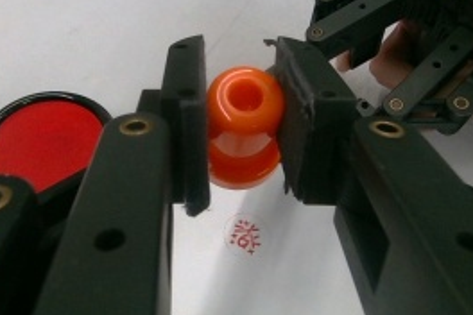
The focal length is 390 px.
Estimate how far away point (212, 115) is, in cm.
9.7
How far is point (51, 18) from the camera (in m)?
0.267
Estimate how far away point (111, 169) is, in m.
0.063
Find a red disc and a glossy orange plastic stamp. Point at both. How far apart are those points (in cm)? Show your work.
Red disc: pixel (43, 144), depth ≈ 19.3 cm
Glossy orange plastic stamp: pixel (246, 101), depth ≈ 10.2 cm
Gap across the image ≈ 9.5 cm
Depth gap = 19.3 − 10.2 = 9.1 cm
Straight-line distance = √(gap across the image² + depth gap²) = √(9.5² + 9.1²) = 13.2 cm
